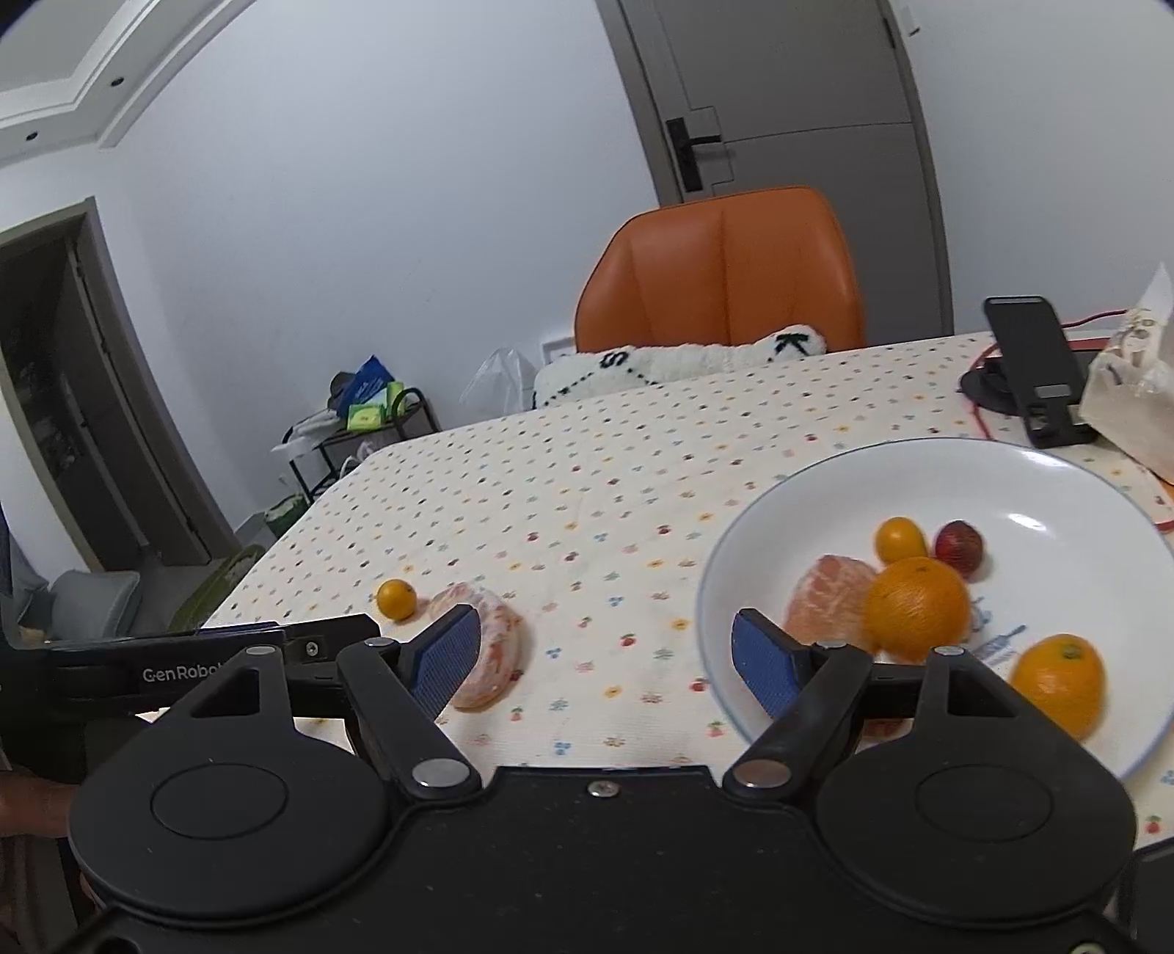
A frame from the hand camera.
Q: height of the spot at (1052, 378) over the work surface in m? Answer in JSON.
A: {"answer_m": 0.031}
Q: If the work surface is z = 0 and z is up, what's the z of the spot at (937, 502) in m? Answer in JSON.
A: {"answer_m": 0.018}
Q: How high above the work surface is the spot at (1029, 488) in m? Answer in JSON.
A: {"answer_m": 0.027}
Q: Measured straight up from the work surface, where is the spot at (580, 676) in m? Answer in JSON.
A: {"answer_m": 0.000}
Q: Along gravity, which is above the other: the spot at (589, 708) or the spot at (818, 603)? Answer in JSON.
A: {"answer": "spot at (818, 603)"}
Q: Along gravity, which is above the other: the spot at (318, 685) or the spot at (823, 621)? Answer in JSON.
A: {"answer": "spot at (318, 685)"}
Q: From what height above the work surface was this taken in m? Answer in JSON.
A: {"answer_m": 0.179}
